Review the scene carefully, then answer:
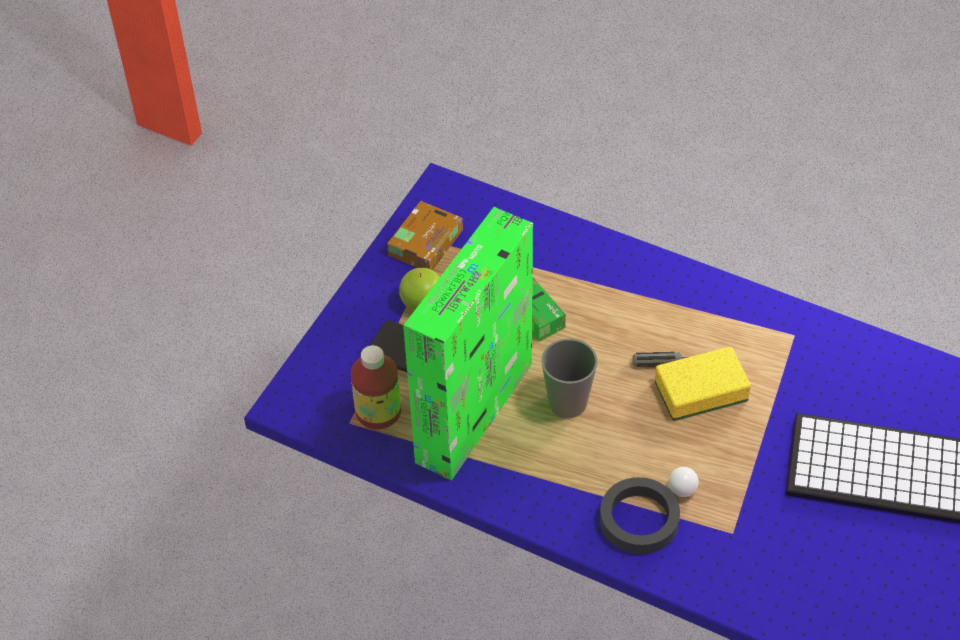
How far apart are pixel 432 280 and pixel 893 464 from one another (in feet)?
2.26

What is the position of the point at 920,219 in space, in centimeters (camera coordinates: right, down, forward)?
(93.0, -21.2, 370.3)

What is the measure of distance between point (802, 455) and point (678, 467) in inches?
6.56

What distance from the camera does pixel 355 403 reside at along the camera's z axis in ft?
7.87

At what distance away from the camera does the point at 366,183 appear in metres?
3.80

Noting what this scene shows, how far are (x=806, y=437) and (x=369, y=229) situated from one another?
154.1 centimetres

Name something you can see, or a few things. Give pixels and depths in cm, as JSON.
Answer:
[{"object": "box", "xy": [425, 236], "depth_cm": 259.6}]

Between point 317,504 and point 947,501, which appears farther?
point 317,504

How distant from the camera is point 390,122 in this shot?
3911mm

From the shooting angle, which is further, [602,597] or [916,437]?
[602,597]

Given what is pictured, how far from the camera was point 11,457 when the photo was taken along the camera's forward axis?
3370 millimetres

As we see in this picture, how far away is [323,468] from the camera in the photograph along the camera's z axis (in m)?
3.34

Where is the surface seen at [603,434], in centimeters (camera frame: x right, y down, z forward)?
(16.9, 15.7, 240.5)

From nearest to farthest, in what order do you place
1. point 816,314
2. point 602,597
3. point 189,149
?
point 816,314 → point 602,597 → point 189,149

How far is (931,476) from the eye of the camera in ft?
7.65

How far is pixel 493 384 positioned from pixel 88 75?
79.01 inches

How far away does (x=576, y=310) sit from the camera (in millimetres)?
2541

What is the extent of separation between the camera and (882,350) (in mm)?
2486
